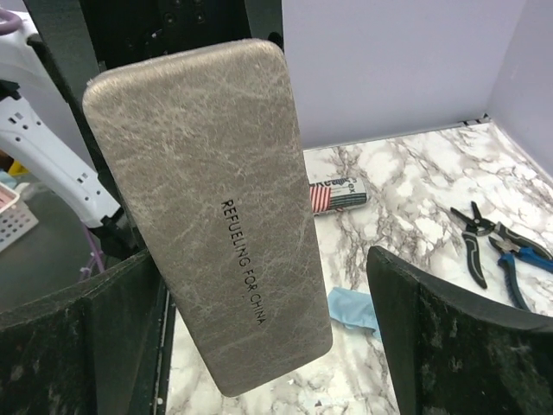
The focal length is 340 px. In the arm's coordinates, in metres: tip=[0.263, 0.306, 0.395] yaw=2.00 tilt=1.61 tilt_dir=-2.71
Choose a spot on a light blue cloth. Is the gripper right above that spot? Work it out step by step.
Light blue cloth: at (350, 307)
Spot straight below the gripper: (265, 254)
Offset right in the image ≈ 0.080 m
Offset up in the image ≈ 0.150 m (as if seen from straight overhead; perspective puts the point's pixel below the landing spot)
Image right, in the arm's axes = (cos(yaw), sin(yaw)) = (cos(2.00), sin(2.00)) = (-0.416, 0.909)
Image up, in the arm's axes = (-sin(yaw), cos(yaw)) = (-0.909, -0.416)
Move = offset right × image right + offset up × image up = 0.080 × (-0.416, 0.909) + 0.150 × (-0.909, -0.416) = (-0.170, 0.010) m
New position = tip + move = (0.263, 0.306) + (-0.170, 0.010) = (0.093, 0.316) m
Distance to move = √((-0.170)² + 0.010²) = 0.170 m
Lined up (within 0.02 m)? 0.170 ≥ 0.02, so no
